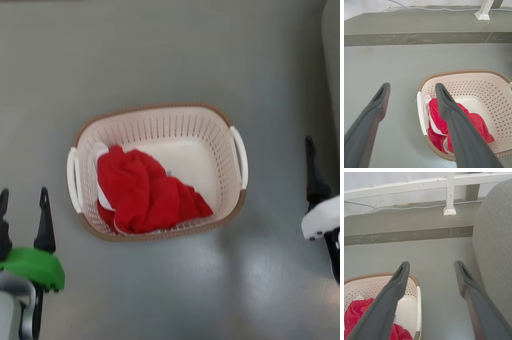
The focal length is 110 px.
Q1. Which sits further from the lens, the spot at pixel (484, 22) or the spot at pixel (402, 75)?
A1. spot at pixel (484, 22)

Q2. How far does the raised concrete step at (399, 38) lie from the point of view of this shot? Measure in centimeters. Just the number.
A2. 60

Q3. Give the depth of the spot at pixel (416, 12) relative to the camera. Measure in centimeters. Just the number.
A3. 72

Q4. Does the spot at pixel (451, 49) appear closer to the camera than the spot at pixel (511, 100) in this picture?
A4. No

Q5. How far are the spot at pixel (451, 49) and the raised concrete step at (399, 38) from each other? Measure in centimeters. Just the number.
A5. 29

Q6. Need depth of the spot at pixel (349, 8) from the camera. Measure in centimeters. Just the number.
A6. 59

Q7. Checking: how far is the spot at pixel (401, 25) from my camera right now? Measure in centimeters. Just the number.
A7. 62

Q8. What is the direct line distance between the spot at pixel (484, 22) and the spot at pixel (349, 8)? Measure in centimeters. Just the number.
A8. 80

